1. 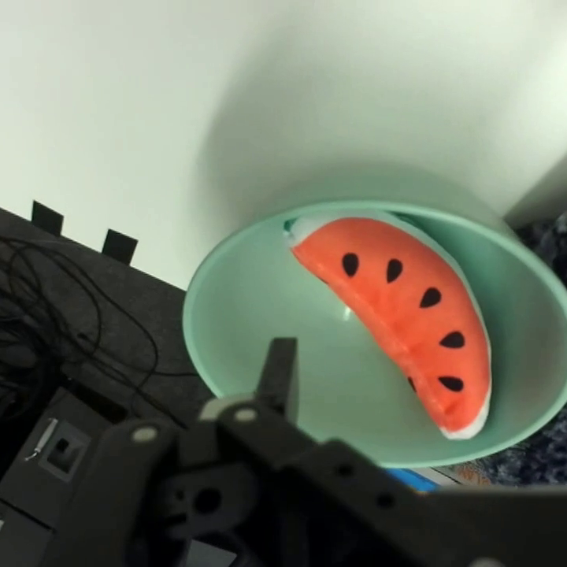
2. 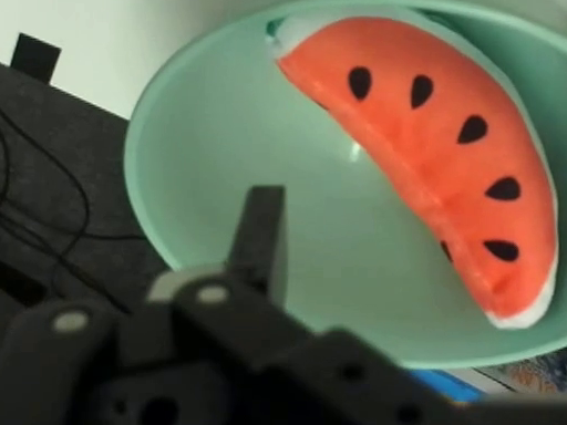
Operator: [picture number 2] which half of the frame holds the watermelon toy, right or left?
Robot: Right
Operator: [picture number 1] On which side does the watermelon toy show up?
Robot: Right
